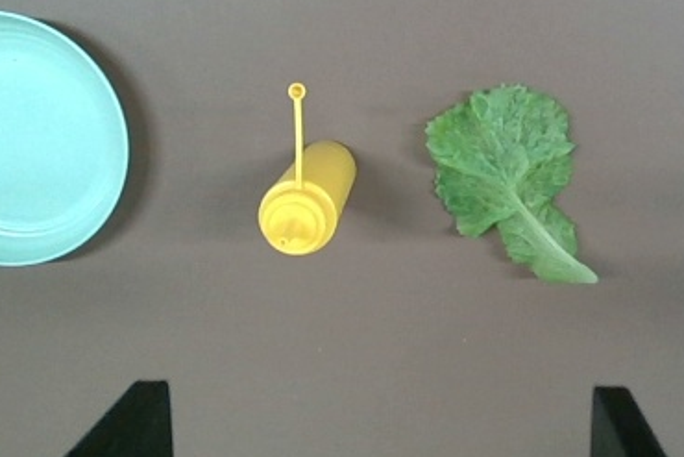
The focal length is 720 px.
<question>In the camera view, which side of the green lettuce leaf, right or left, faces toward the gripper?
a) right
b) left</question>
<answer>b)</answer>
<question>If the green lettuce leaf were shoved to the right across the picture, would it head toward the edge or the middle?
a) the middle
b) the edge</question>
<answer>b)</answer>
